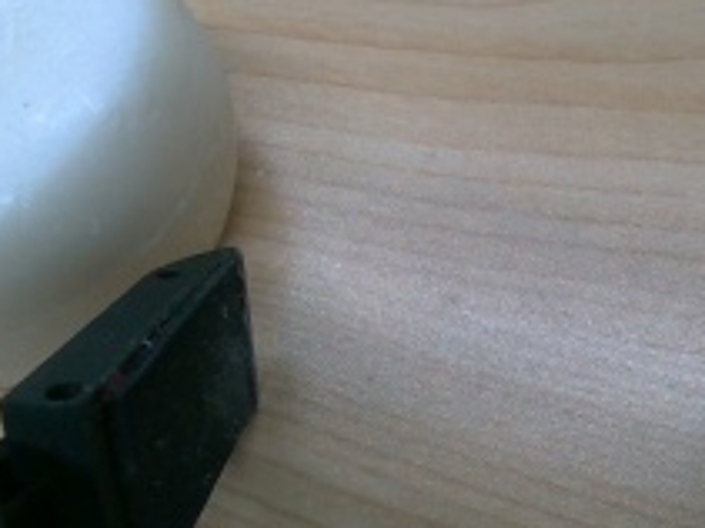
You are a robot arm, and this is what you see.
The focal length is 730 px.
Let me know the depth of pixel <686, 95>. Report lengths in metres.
Maybe 0.118 metres.
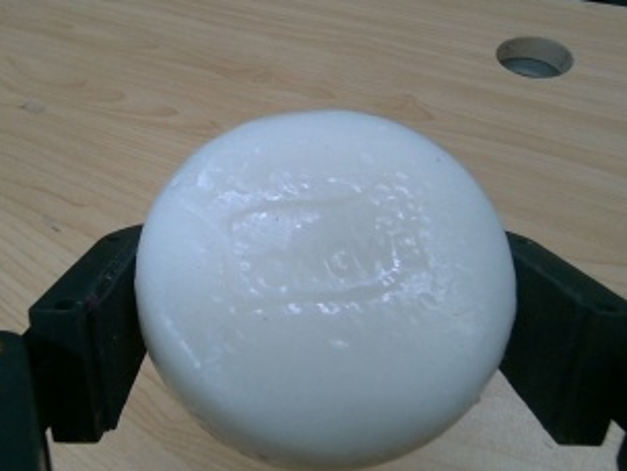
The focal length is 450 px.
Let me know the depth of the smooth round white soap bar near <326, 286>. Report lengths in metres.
Maybe 0.073 metres.
